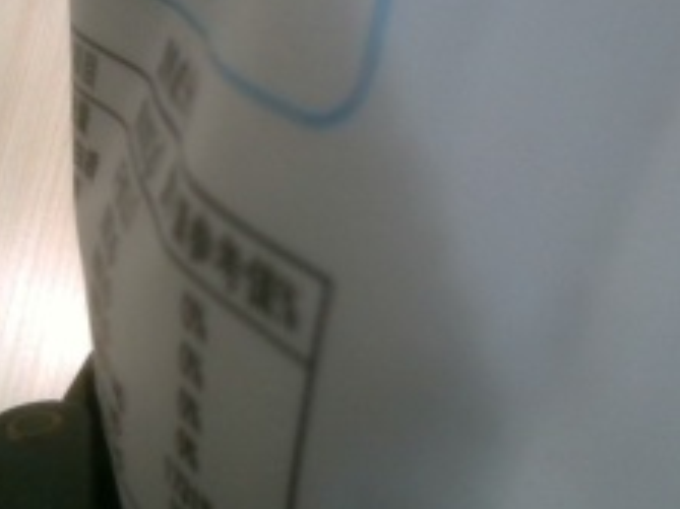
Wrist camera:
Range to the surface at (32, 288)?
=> Maybe 9.3 in.
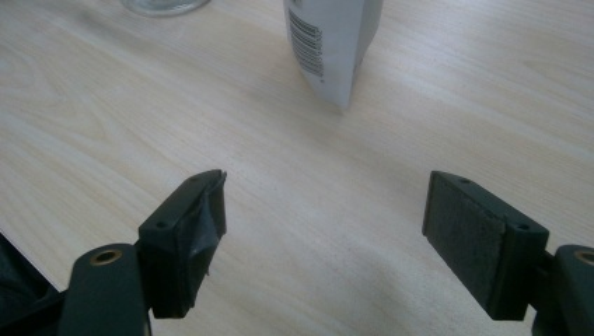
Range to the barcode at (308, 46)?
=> Maybe 6.1 in.
